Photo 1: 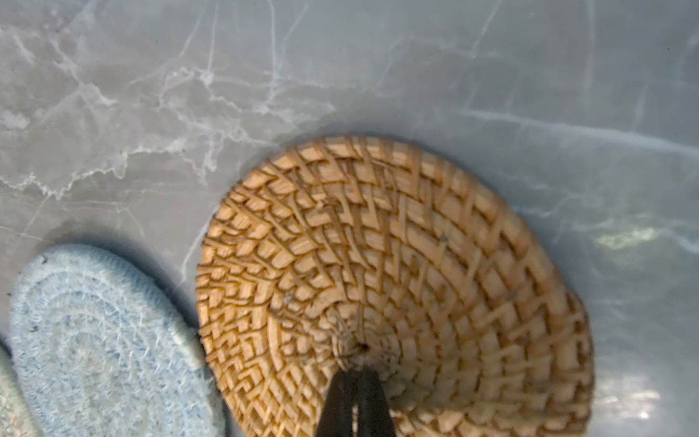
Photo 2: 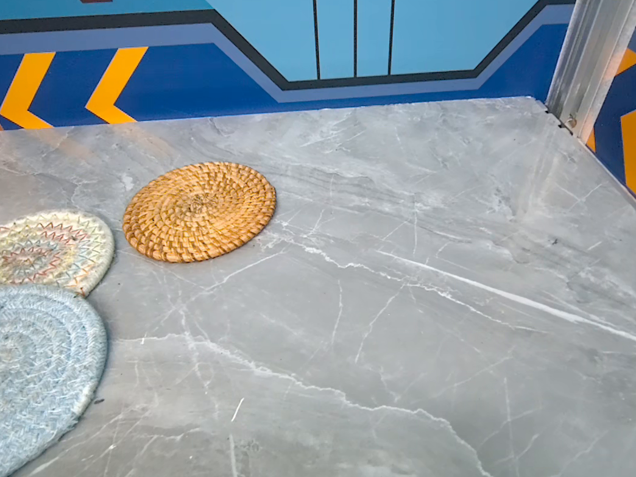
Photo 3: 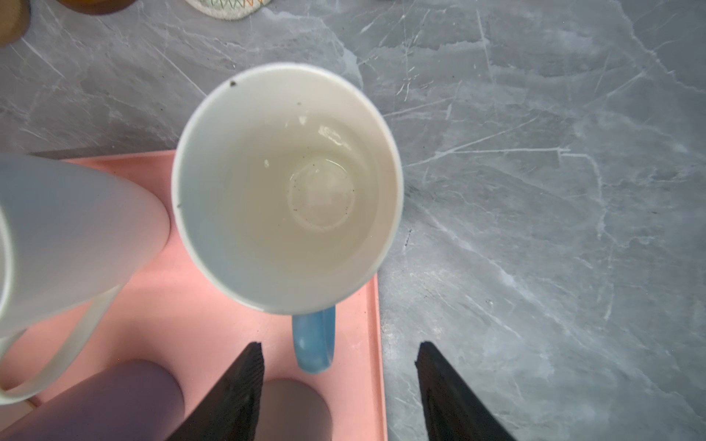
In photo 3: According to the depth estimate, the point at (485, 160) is 19 cm from the camera.
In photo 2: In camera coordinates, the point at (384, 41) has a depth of 42 cm.
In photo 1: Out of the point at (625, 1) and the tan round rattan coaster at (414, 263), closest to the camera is the point at (625, 1).
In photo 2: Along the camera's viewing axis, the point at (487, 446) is 17 cm out.
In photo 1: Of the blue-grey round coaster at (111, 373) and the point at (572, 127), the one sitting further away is the blue-grey round coaster at (111, 373).
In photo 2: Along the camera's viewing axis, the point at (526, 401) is 19 cm out.
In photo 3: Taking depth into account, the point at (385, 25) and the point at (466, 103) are 8 cm apart.
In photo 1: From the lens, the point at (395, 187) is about 8 cm away.
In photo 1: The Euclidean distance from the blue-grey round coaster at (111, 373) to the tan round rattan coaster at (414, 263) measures 12 cm.
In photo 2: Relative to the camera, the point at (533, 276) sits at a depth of 25 cm.
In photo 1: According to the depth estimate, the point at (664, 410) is 8 cm from the camera.
